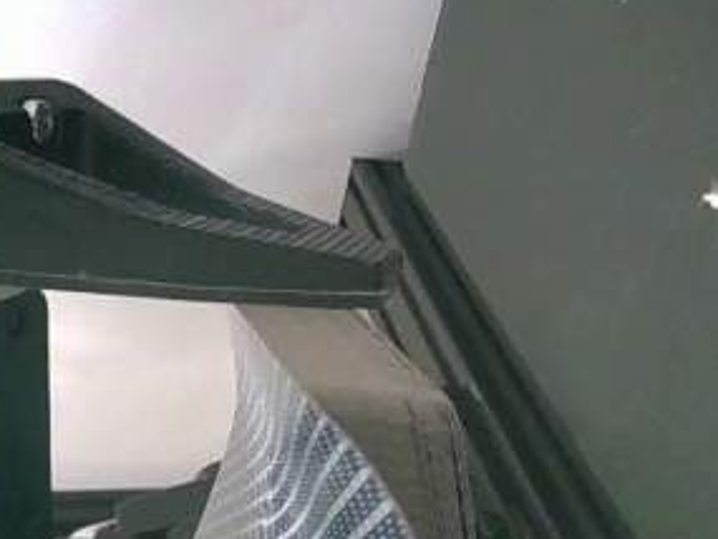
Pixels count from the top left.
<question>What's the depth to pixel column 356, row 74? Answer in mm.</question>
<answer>599 mm.</answer>
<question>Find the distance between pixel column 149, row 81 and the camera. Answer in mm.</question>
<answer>571 mm.</answer>
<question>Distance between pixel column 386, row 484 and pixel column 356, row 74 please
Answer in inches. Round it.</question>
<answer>21 in.</answer>
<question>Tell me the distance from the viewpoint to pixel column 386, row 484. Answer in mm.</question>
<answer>96 mm.</answer>
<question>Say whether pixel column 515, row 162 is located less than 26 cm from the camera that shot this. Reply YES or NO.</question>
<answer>NO.</answer>
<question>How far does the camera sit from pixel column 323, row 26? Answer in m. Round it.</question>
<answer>0.58 m.</answer>
